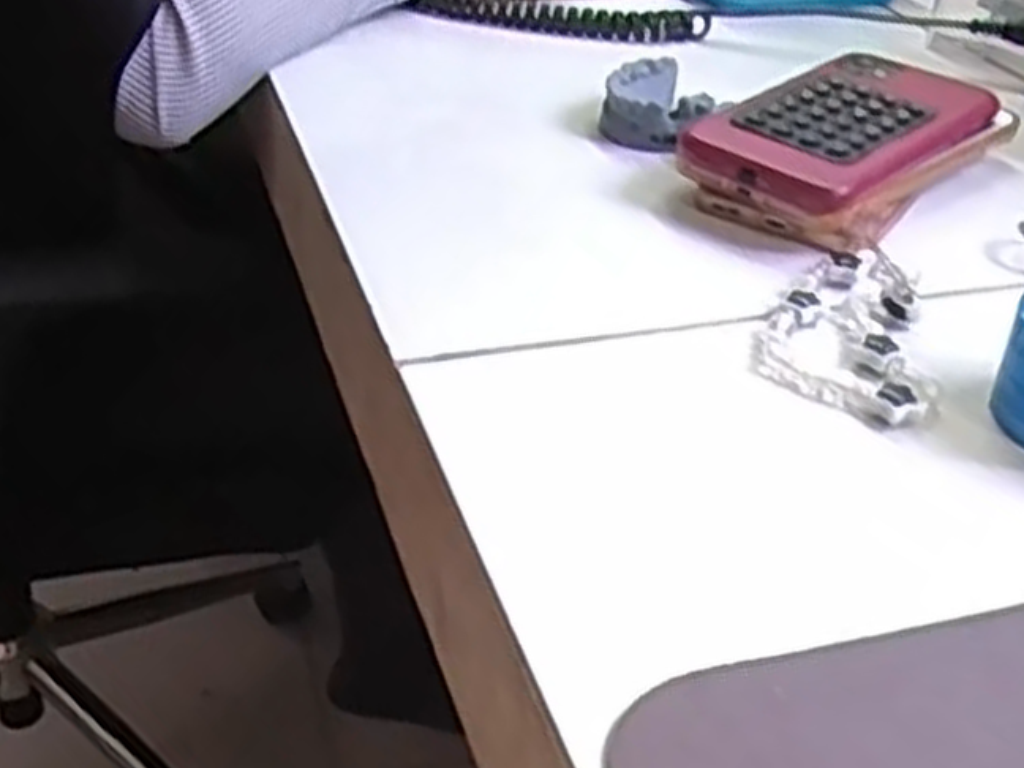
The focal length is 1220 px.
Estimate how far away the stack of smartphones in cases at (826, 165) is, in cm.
53.2
